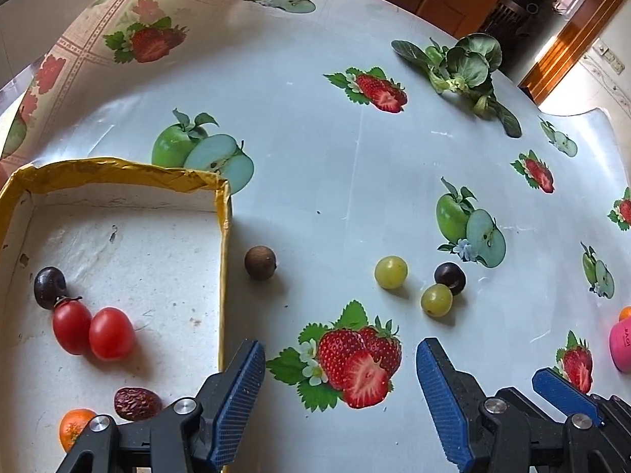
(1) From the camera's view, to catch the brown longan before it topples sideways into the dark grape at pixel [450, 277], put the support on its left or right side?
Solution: Right.
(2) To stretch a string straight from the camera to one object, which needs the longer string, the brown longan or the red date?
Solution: The brown longan.
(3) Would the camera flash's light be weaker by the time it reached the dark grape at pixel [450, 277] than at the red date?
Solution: Yes.
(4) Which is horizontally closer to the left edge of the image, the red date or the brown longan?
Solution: The red date.
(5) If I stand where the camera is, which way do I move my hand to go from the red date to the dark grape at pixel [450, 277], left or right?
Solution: Right.
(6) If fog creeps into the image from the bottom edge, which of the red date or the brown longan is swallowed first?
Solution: The red date.
